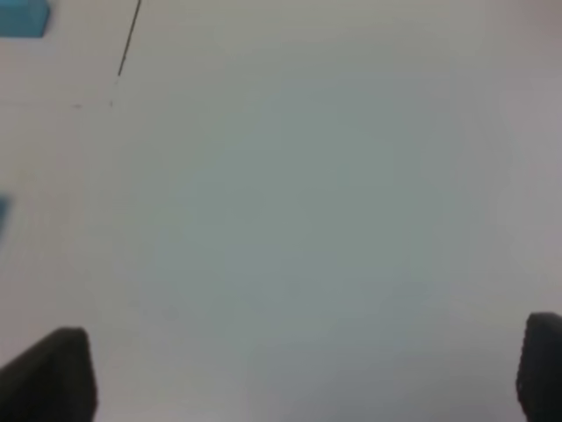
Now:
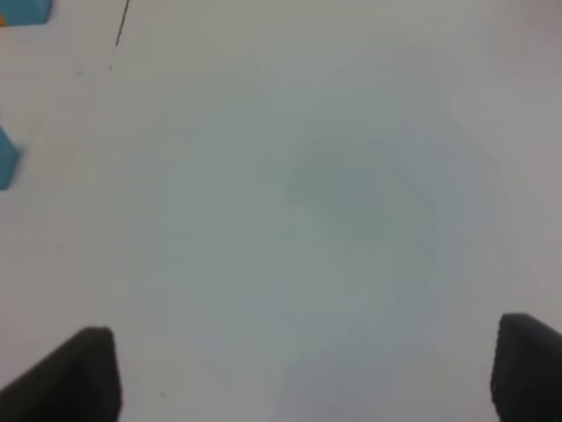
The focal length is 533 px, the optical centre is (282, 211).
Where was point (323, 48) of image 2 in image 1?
[350, 100]
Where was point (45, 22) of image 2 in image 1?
[41, 35]
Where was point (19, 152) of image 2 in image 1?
[3, 204]
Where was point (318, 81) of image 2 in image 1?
[340, 143]
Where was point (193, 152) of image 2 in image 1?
[195, 222]
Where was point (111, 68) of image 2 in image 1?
[112, 102]
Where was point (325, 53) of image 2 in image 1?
[351, 106]
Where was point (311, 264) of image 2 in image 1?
[311, 381]
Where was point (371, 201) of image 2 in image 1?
[385, 307]
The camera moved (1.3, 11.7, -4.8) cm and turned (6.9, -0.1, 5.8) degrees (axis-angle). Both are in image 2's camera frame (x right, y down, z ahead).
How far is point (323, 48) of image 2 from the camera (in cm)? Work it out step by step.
Match in image 1: (350, 100)
Lens distortion: small
Corrected for the turn = (350, 100) rotated by (-6.9, 0.1, -5.8) degrees = (342, 159)
Shift in y = 159 - 48 = 111 px
Pixels from centre = 159 - 211 = -52 px
Depth = (focal length · move down - pixels from centre · move ahead) / shift = (533 · 11.7 - (-52) · (-4.8)) / 111 = (6236.1 - 249.6) / 111 = 5986.5 / 111 = 53.9 cm
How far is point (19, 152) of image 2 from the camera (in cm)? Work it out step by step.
Match in image 1: (3, 204)
Lens distortion: small
Corrected for the turn = (3, 204) rotated by (-6.9, 0.1, -5.8) degrees = (6, 297)
Shift in y = 297 - 152 = 145 px
Pixels from centre = 297 - 211 = 86 px
Depth = (focal length · move down - pixels from centre · move ahead) / shift = (533 · 11.7 - 86 · (-4.8)) / 145 = (6236.1 - (-412.8)) / 145 = 6648.9 / 145 = 45.9 cm
